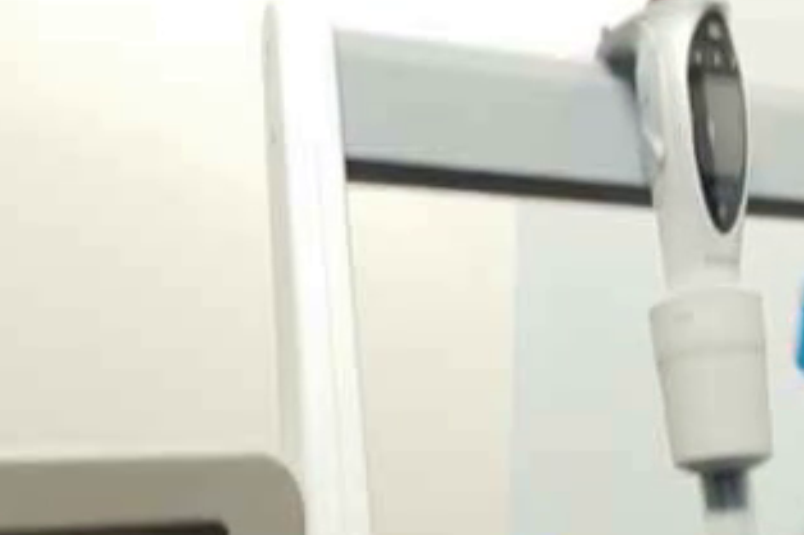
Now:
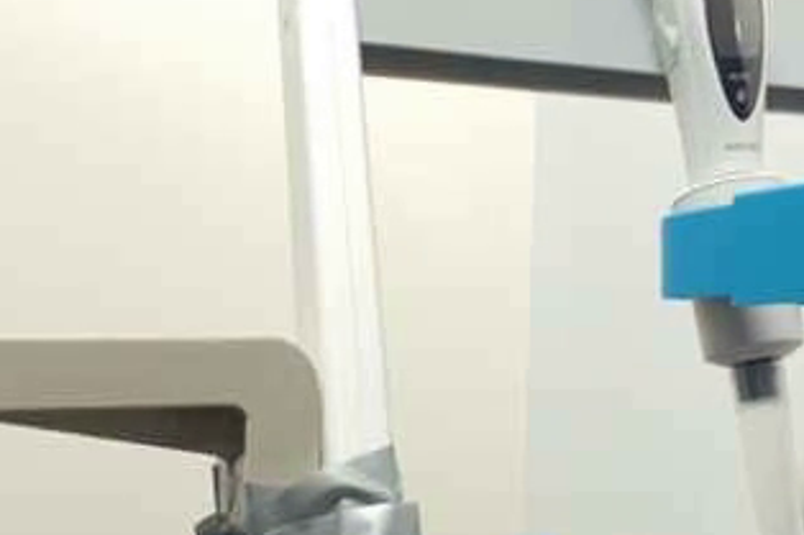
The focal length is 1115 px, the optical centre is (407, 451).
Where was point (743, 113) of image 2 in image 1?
[724, 227]
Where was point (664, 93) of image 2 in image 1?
[648, 203]
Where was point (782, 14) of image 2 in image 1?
[762, 126]
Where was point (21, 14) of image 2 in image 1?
[11, 97]
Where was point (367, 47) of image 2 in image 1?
[353, 163]
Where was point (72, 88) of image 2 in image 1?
[61, 169]
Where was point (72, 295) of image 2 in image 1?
[56, 373]
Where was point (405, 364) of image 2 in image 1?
[389, 440]
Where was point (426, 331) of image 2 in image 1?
[409, 407]
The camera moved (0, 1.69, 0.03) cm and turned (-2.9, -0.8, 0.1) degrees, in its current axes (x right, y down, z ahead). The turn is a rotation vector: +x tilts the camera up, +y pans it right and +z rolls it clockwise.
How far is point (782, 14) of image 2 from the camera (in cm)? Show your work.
Match in image 1: (762, 126)
Lens distortion: small
With the camera's turn undone = (762, 126) rotated by (2.9, 0.8, -0.1) degrees = (785, 61)
Parallax in y = 61 - 14 = 47 px
Pixels from centre = 61 - 451 = -390 px
Depth = (focal length · move down - pixels from centre · move ahead) / parallax = (1115 · 1.69 - (-390) · 0.03) / 47 = (1884.35 - (-11.7)) / 47 = 1896.05 / 47 = 40.3 cm
